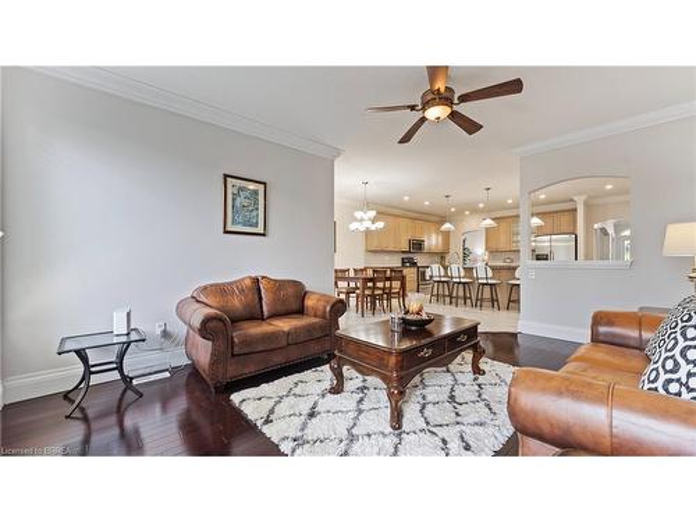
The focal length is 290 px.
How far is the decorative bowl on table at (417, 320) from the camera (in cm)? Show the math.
Endpoints: (401, 320), (434, 320)
True span ≈ 25.7 cm
Span in the image = 434 − 401 = 33 px
Depth = focal length × true span ÷ span in the image = 290 × 25.7 ÷ 33 = 225.8 cm
